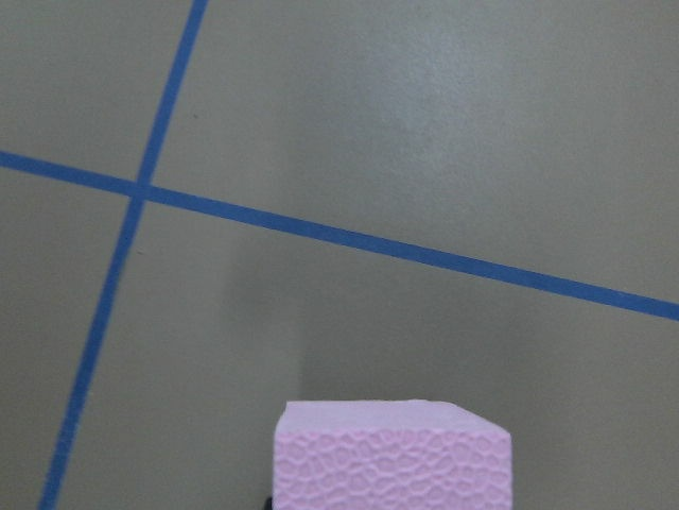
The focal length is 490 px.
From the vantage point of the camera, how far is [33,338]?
0.317 metres

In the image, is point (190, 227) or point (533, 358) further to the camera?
point (190, 227)

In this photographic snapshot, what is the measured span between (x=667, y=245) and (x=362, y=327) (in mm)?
208

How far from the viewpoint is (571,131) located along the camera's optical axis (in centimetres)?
33.6

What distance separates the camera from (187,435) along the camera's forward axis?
0.997 ft

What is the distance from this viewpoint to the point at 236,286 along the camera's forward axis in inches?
12.68

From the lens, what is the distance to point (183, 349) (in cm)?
31.5

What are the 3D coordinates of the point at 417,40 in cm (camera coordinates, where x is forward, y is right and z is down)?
(34.7, 5.5, -15.1)

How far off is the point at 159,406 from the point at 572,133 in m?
0.328

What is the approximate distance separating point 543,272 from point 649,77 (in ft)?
0.525

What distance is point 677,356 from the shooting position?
0.305 meters

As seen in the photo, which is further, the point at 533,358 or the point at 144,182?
the point at 144,182

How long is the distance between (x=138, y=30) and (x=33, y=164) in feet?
0.400

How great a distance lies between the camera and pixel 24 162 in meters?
0.343

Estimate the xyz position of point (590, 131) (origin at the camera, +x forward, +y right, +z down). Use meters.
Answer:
(0.336, 0.172, -0.084)

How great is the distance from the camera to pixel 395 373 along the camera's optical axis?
0.310 m

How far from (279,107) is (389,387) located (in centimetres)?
20.5

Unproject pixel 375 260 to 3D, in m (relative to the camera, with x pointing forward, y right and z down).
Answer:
(0.321, 0.023, 0.005)

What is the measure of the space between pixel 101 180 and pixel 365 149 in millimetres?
185

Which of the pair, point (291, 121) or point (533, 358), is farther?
point (291, 121)

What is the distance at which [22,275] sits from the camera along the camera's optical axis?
0.328 metres
